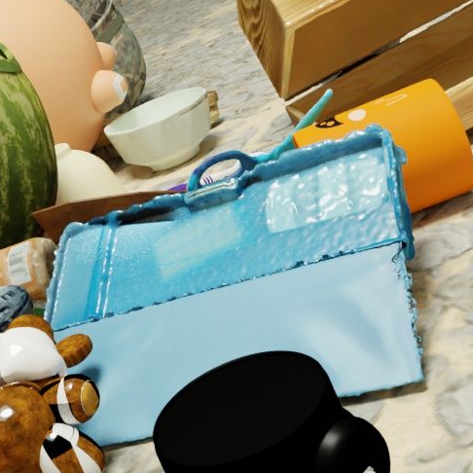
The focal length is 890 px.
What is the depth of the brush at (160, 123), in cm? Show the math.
Edge pixels: (113, 147), (217, 96)
Physical size across the view ≈ 13.8 cm
Size in the image = √((217 − 113)² + (147 − 96)²) = 116 px
Distance from the camera = focal length × physical size ÷ size in the image = 890 × 13.8 ÷ 116 = 105.9 cm
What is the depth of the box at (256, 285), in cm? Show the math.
Edge pixels: (49, 324), (415, 247)
Physical size across the view ≈ 21.1 cm
Size in the image = √((415 − 49)² + (324 − 247)²) = 374 px
Distance from the camera = focal length × physical size ÷ size in the image = 890 × 21.1 ÷ 374 = 50.2 cm
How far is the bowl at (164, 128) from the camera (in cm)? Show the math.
Edge pixels: (110, 143), (209, 94)
Physical size across the view ≈ 11.7 cm
Size in the image = √((209 − 110)² + (143 − 94)²) = 110 px
Distance from the camera = focal length × physical size ÷ size in the image = 890 × 11.7 ÷ 110 = 94.7 cm
